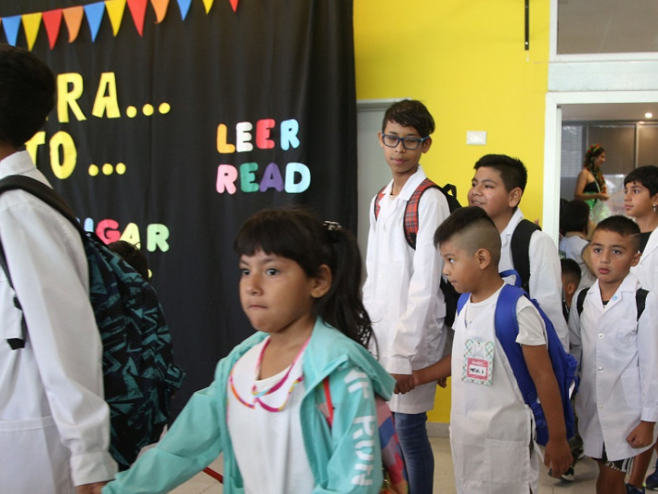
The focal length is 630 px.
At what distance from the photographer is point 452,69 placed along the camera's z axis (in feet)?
12.3

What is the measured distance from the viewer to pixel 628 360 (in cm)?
215

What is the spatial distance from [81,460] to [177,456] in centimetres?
17

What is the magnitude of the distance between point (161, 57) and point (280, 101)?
918mm

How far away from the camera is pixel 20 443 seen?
4.13ft

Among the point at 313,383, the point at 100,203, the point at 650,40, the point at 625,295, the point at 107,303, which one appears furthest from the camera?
the point at 100,203

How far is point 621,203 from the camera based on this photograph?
440 centimetres

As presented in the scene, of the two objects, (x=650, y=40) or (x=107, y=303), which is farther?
(x=650, y=40)

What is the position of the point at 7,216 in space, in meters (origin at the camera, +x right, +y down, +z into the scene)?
(-0.60, -0.06, 1.23)

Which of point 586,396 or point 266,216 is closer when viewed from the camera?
point 266,216

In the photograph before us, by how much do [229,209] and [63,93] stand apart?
4.90 ft

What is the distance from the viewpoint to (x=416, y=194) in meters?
2.20

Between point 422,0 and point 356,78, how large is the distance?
607 millimetres

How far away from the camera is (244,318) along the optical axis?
3.91m

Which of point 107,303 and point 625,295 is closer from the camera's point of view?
point 107,303

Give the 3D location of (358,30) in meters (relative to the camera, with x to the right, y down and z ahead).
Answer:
(0.18, -1.34, 3.90)

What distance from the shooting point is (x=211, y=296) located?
13.1ft

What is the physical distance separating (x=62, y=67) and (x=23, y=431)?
3.67 m

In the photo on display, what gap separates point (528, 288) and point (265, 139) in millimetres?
2076

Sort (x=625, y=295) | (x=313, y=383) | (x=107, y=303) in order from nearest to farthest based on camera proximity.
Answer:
(x=313, y=383) < (x=107, y=303) < (x=625, y=295)

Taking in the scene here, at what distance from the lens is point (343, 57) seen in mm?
3629

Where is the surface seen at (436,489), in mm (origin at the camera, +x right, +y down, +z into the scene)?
(503, 1139, 2946)

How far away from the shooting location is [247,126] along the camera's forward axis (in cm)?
384
